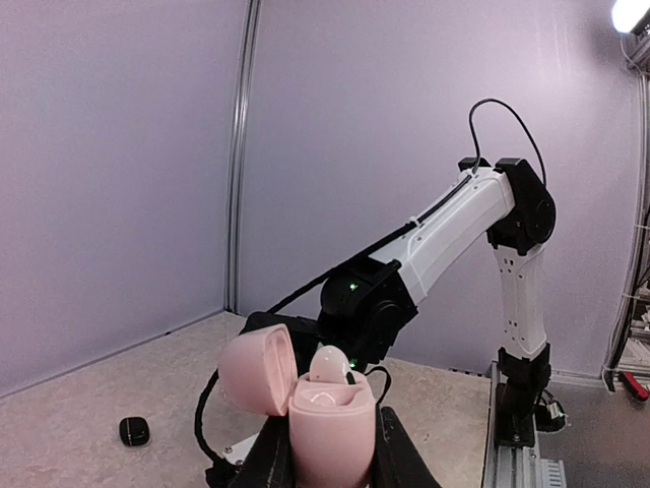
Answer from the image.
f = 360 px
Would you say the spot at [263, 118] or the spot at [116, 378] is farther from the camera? The spot at [263, 118].
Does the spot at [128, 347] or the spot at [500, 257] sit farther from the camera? The spot at [128, 347].
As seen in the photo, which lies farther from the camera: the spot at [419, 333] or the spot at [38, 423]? The spot at [419, 333].
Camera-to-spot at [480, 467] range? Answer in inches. 16.4 inches.
